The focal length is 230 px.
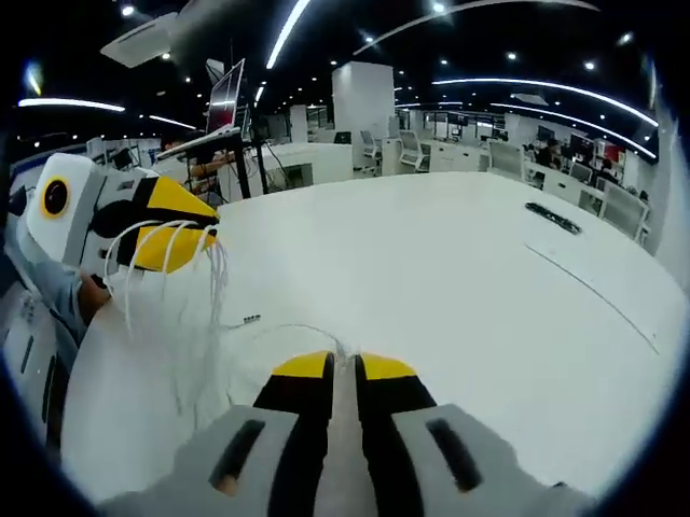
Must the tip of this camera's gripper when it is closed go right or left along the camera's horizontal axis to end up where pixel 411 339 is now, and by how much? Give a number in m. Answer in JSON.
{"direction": "right", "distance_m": 0.026}

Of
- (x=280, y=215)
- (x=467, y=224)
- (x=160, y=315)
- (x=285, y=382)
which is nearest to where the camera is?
(x=285, y=382)

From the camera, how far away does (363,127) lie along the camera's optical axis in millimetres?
3944

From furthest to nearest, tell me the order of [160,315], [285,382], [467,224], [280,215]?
[280,215] → [467,224] → [160,315] → [285,382]

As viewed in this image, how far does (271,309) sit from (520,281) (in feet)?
0.64

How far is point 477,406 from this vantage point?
73 mm

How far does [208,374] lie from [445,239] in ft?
0.74

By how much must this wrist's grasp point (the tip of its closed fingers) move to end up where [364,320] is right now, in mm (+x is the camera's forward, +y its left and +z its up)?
(3, -1, 17)

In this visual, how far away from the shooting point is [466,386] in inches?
3.35

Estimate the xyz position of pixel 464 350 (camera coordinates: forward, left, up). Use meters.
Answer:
(0.104, -0.066, -0.051)

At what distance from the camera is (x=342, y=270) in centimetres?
17.5

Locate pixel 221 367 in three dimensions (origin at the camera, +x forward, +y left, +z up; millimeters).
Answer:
(100, 67, -61)

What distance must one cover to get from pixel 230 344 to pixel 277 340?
0.03 meters

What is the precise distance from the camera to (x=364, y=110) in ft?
12.44

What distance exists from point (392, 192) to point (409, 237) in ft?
0.55

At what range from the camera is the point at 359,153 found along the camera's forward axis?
195.2 cm

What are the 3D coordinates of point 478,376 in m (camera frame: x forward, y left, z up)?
(0.088, -0.068, -0.061)

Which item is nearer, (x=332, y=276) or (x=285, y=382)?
(x=285, y=382)

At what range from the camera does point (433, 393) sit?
84mm

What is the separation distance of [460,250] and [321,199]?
223 millimetres

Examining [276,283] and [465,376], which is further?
[276,283]

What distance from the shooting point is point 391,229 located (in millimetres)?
233

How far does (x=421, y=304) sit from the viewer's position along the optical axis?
0.14 m

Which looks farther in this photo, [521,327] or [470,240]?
[470,240]

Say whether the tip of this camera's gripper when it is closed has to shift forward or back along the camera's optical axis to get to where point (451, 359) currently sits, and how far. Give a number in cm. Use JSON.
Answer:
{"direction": "back", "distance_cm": 2.7}

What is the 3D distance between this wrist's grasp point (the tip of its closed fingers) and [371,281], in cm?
5.1
